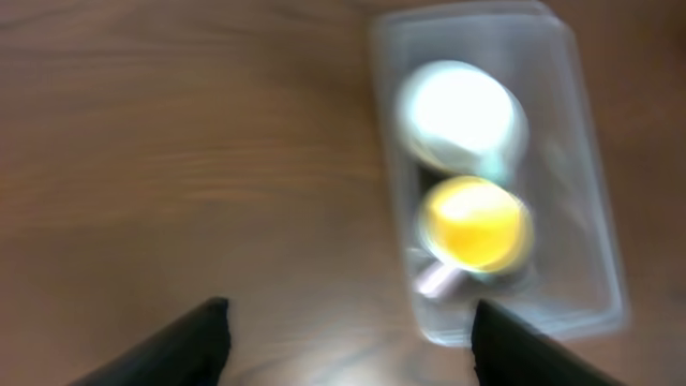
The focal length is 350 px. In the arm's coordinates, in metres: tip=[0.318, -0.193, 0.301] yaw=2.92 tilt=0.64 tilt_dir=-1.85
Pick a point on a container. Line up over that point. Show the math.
Container: pixel (506, 36)
Going straight down, the gripper lands at: (330, 271)
Offset right in the image ~ 0.193 m
Offset up in the image ~ 0.263 m
Image right, in the arm's axes = (cos(yaw), sin(yaw)) = (cos(2.92), sin(2.92)) = (-0.976, 0.220)
Image up, in the arm's axes = (-sin(yaw), cos(yaw)) = (-0.220, -0.976)
Move = offset right * image right + offset up * image up = 0.193 * (-0.976, 0.220) + 0.263 * (-0.220, -0.976) = (-0.246, -0.214) m
New position = tip + move = (0.318, -0.193) + (-0.246, -0.214) = (0.072, -0.407) m
Length of the move = sqrt((-0.246)**2 + (-0.214)**2) = 0.326 m
Lined up to begin with (within 0.02 m)? 0.326 >= 0.02, so no
